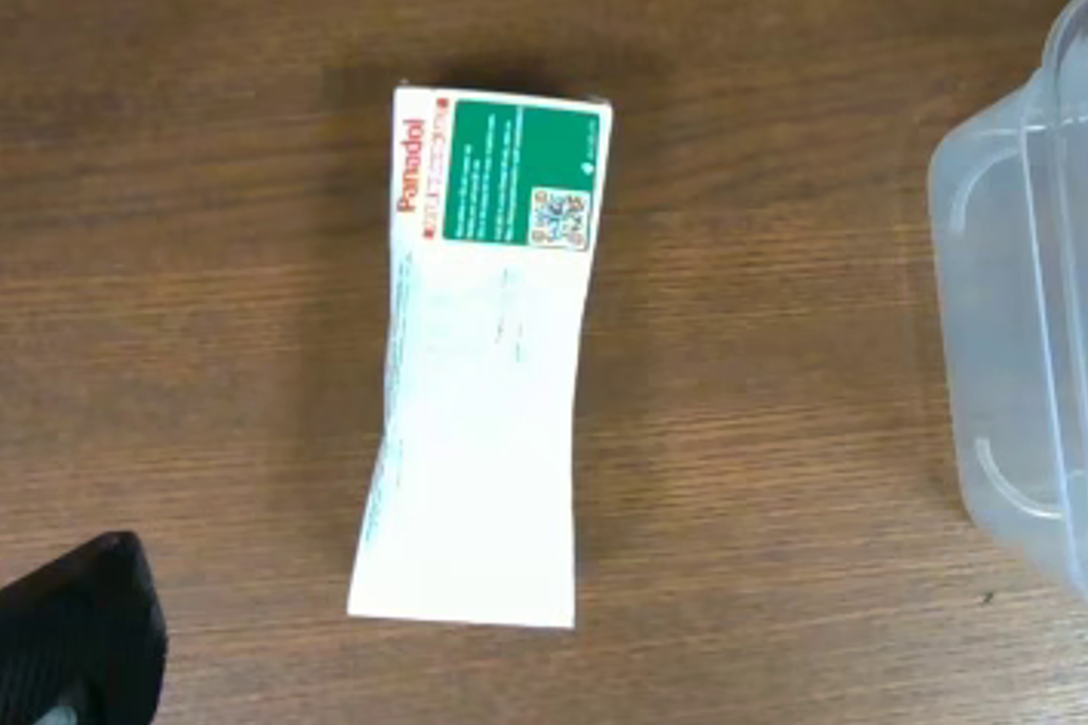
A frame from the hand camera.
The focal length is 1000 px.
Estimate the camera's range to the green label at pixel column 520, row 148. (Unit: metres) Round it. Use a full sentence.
The distance between the lens and the green label at pixel column 520, row 148 is 0.23 metres.
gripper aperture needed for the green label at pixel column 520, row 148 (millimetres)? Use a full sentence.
The true width of the green label at pixel column 520, row 148 is 34 millimetres.
